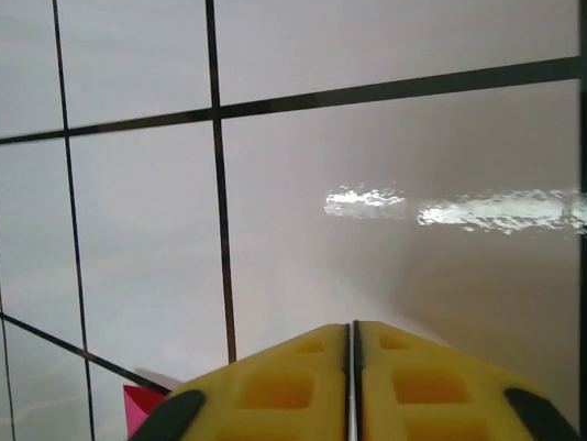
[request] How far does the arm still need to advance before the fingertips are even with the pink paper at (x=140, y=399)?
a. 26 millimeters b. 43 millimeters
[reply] b
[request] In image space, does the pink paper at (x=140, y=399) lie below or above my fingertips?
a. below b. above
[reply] a
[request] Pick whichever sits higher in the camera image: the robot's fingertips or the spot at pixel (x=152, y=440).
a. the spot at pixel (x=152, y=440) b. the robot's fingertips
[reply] b
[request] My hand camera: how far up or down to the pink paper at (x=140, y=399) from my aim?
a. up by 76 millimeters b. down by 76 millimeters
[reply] b
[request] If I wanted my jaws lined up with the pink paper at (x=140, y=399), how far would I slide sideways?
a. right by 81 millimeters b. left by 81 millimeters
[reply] b
